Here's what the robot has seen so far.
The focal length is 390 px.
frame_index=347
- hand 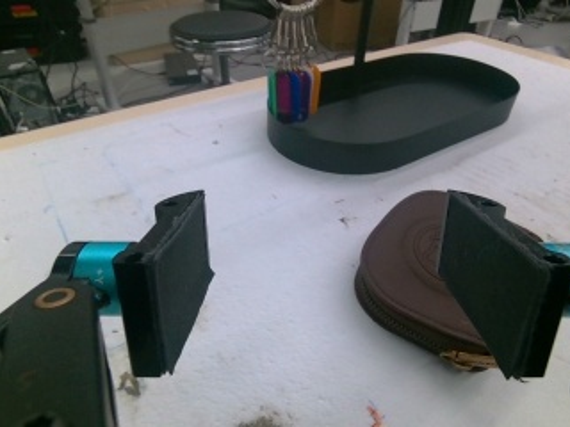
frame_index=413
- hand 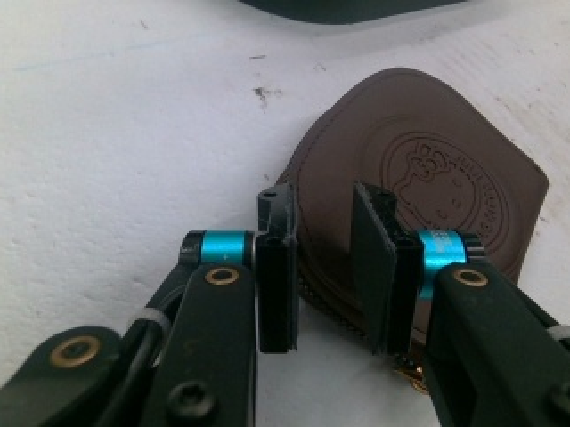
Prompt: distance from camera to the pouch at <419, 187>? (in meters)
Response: 0.121 m.

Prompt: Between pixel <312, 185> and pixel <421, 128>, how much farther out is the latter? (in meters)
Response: 0.023 m.

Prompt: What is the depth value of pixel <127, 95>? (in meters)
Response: 0.145 m.

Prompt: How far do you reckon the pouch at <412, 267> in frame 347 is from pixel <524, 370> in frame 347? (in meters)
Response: 0.136 m.

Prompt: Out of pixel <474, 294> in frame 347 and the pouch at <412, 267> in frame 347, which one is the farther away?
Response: The pouch at <412, 267> in frame 347.

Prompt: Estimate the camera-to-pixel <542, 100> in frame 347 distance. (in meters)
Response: 0.453 m.

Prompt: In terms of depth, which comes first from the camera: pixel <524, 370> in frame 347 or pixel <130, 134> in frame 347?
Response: Pixel <524, 370> in frame 347.

